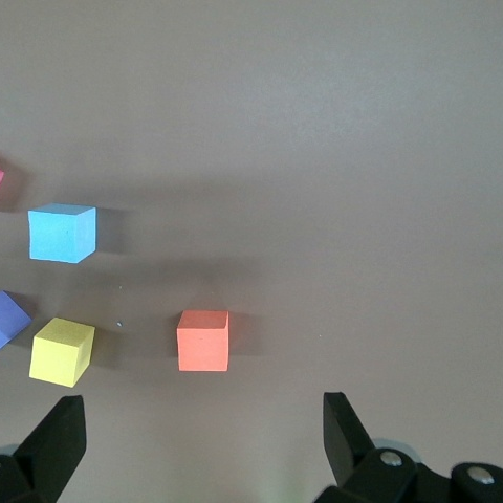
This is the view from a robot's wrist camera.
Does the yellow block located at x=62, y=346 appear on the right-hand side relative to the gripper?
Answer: no
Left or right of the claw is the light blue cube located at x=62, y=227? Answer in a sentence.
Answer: With respect to the fingers, the light blue cube located at x=62, y=227 is located on the left.
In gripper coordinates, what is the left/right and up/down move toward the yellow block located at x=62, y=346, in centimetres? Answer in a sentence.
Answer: Move the gripper 20.3 cm to the left and 10.1 cm down.
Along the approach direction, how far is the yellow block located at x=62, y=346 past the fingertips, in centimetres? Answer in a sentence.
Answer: The gripper's remaining advance to be level with the yellow block located at x=62, y=346 is 34.9 cm.
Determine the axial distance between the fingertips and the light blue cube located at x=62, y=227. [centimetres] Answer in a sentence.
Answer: The light blue cube located at x=62, y=227 lies ahead of the gripper tips, along the gripper axis, by 32.5 cm.
